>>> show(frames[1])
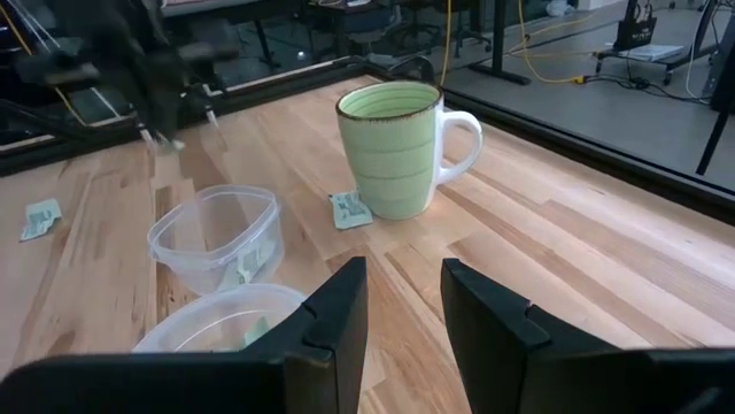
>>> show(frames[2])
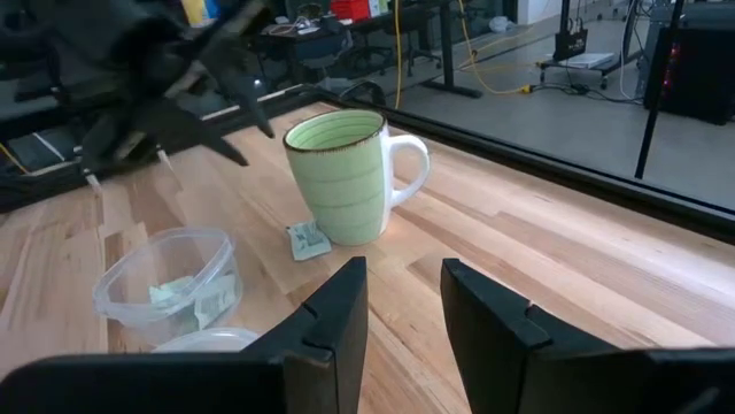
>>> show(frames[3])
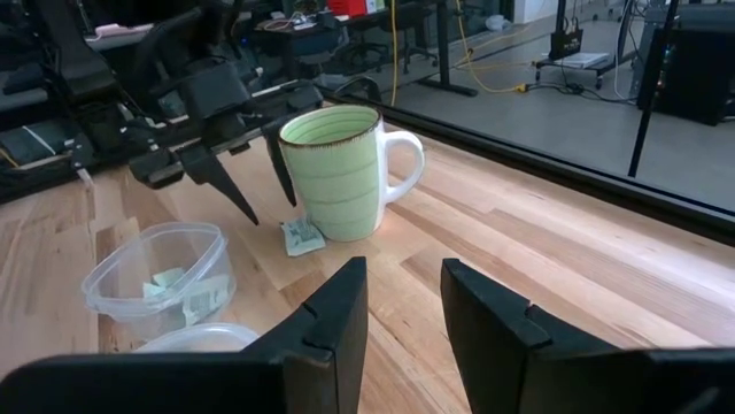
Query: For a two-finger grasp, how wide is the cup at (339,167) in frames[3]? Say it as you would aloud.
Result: four inches
